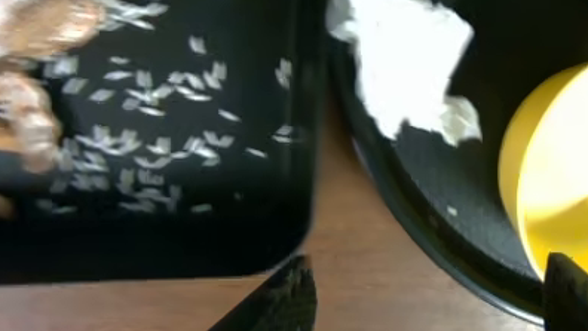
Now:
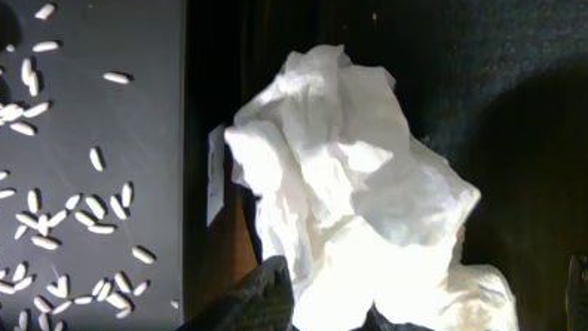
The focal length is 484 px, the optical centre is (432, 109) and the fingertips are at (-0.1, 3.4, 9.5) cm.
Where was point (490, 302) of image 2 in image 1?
[464, 117]
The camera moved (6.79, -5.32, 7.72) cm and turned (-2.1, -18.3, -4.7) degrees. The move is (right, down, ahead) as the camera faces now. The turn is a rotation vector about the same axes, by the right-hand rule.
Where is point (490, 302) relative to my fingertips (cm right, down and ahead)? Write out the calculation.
Match in image 1: (464, 117)
Lens distortion: small
Without the rotation = (464, 117) rotated by (2.1, 18.3, 4.7) degrees = (628, 109)
Disparity in y = 109 - 302 = -193 px
Pixels from centre = 109 - 109 = 0 px
Depth = (focal length × move down - pixels from centre × move ahead) / disparity = (484 × (-5.32) - 0 × 7.72) / (-193) = (-2574.88 - 0) / (-193) = -2574.88 / (-193) = 13.3 cm
Right of the camera = (x - centre x) × depth / focal length = (490 - 432) × 13.3 / 484 = 1.6 cm
Down from the camera = (y - centre y) × depth / focal length = (302 - 109) × 13.3 / 484 = 5.3 cm
Offset = (right, down, depth) - fingertips = (1.6, 5.3, 13.3) - (-0.1, 3.4, 9.5) = (1.7, 1.9, 3.8) cm
Would closing now pinch that exact spot? no
